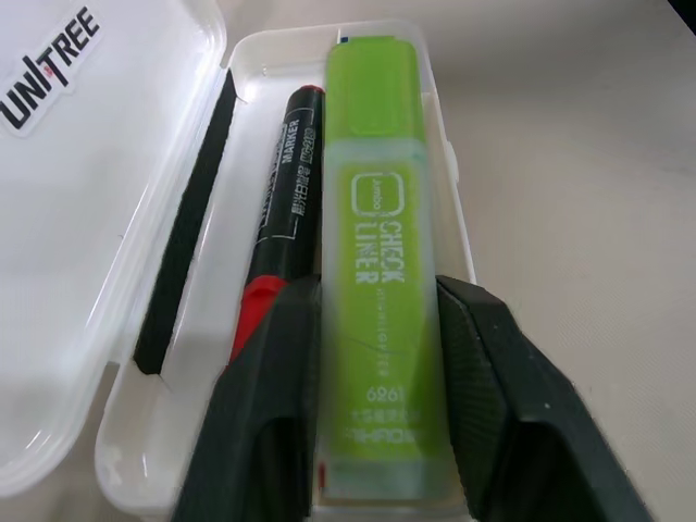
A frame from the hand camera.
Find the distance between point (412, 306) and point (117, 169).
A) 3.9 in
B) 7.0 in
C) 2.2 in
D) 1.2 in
A

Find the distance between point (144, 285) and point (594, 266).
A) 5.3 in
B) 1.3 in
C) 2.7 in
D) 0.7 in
A

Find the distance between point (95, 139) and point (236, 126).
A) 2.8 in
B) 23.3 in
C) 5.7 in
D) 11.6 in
A

